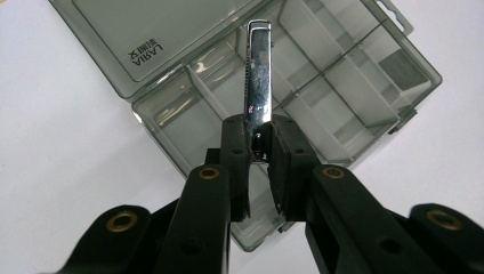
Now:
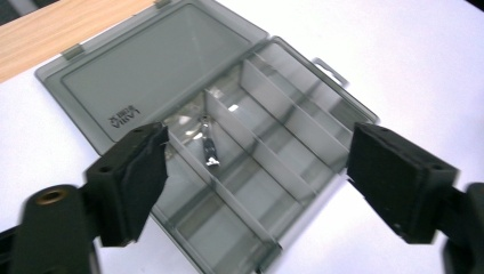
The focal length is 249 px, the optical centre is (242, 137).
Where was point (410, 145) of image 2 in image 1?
on the gripper
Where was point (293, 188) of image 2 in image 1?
[326, 149]
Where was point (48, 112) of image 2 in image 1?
[62, 40]
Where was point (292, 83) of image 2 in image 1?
[341, 24]
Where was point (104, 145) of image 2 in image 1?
[125, 84]
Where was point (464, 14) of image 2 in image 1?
out of view
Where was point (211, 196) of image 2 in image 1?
hidden
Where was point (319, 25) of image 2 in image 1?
out of view
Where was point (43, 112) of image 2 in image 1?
[58, 40]
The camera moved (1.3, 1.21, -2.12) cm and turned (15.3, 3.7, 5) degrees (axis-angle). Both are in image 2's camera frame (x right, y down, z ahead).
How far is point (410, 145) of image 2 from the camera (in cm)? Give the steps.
In image 1: it moves with the camera, so can't triangulate
Depth ≈ 7.9 cm
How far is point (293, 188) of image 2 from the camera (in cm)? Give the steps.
In image 1: (326, 149)
Lens distortion: small
With the camera's turn undone = (326, 149) rotated by (-15.3, -3.7, -5) degrees = (315, 210)
Parallax in x = 315 − 293 = 22 px
Pixels from centre = 315 − 242 = 73 px
Depth = (focal length × move right − pixels from centre × move ahead) / parallax = (249 × 1.3 − 73 × (-2.12)) / 22 = (323.7 − (-154.76)) / 22 = 478.46 / 22 = 21.7 cm
